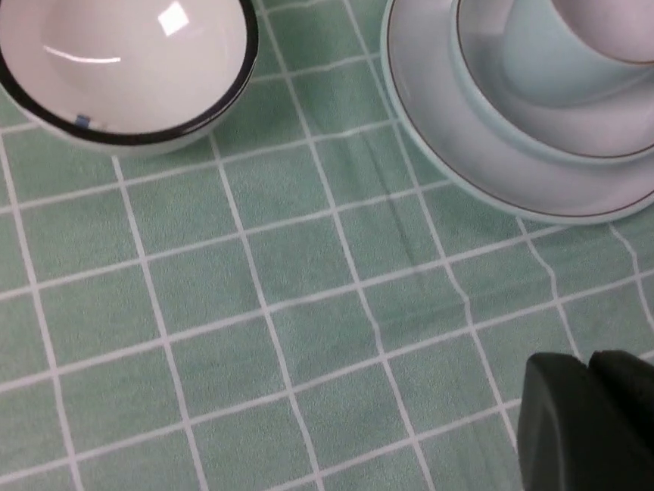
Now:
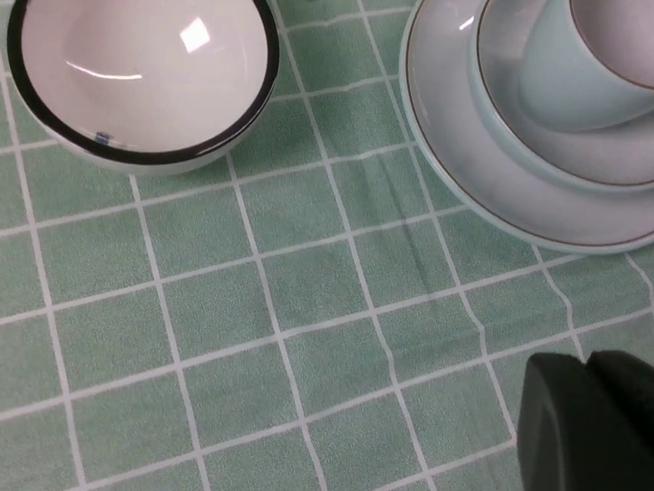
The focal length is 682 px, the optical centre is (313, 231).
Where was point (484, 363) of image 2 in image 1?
[470, 332]
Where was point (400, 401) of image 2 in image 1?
[387, 371]
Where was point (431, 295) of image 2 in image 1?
[416, 267]
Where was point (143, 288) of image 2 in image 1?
[128, 265]
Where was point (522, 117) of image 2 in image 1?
[503, 91]
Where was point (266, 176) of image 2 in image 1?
[249, 153]
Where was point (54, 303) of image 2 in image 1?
[39, 281]
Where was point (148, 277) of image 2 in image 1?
[133, 255]
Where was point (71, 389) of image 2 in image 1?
[58, 364]
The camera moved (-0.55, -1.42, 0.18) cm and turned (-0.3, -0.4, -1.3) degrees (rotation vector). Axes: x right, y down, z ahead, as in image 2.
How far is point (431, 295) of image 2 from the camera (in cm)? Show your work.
Match in image 1: (416, 267)
Lens distortion: small
With the camera's turn undone = (416, 267) rotated by (0.3, 0.4, 1.3) degrees = (420, 266)
Parallax in y = 266 - 295 = -29 px
Pixels from centre = 266 - 231 = 35 px
Depth = (focal length * move down - pixels from centre * move ahead) / parallax = (682 * (-1.42) - 35 * 0.18) / (-29) = (-968.44 - 6.3) / (-29) = -974.74 / (-29) = 33.6 cm
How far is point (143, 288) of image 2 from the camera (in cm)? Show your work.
Match in image 1: (128, 265)
Lens distortion: small
With the camera's turn undone = (128, 265) rotated by (0.3, 0.4, 1.3) degrees = (132, 257)
Parallax in y = 257 - 288 = -31 px
Pixels from centre = 257 - 231 = 26 px
Depth = (focal length * move down - pixels from centre * move ahead) / parallax = (682 * (-1.42) - 26 * 0.18) / (-31) = (-968.44 - 4.68) / (-31) = -973.12 / (-31) = 31.4 cm
